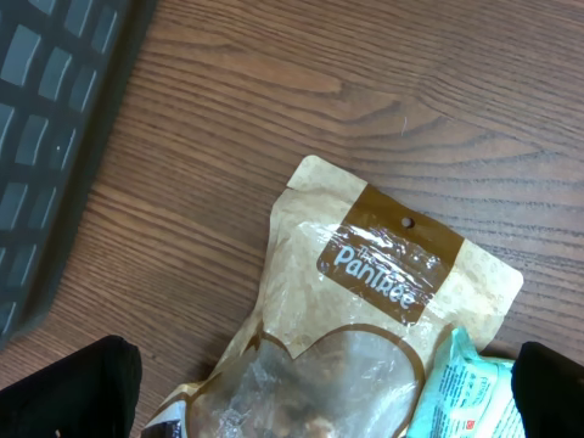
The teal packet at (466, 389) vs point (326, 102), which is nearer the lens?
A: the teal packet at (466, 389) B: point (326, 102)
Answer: A
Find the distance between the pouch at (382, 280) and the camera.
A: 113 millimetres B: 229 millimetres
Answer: B
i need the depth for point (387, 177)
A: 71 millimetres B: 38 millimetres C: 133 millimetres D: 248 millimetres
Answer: D
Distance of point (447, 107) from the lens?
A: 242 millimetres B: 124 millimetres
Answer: A
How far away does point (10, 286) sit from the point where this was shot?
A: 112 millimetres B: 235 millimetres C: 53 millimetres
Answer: B
